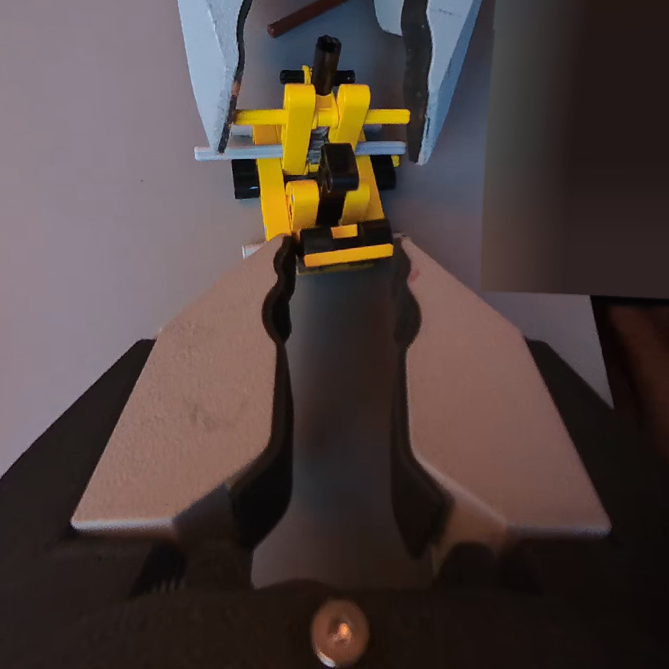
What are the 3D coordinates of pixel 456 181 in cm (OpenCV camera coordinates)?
(4.7, -6.1, 18.6)

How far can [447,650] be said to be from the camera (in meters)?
0.052

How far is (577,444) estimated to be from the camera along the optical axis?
7.5cm

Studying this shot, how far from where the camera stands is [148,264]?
0.156 m

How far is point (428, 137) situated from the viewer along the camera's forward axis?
0.496 ft

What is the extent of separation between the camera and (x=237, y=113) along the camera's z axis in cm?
13.9

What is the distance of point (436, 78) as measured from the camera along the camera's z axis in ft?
0.460

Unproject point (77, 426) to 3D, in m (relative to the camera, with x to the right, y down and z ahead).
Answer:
(-0.040, 0.013, 0.079)

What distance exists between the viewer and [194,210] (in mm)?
163

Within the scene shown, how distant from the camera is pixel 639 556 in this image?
6.2cm

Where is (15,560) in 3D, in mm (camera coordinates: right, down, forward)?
(-38, 26, 63)

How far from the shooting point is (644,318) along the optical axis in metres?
0.190
